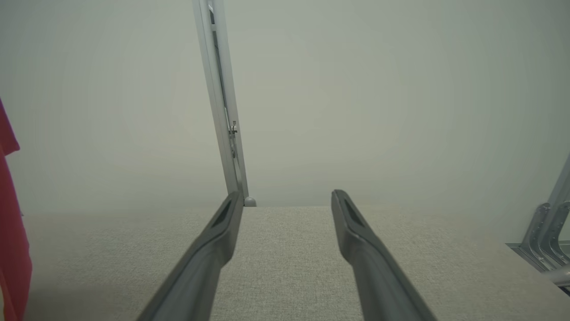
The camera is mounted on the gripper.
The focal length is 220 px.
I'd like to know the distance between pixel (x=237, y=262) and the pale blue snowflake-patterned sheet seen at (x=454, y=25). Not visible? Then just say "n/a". n/a
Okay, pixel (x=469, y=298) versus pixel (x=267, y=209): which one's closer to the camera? Pixel (x=469, y=298).
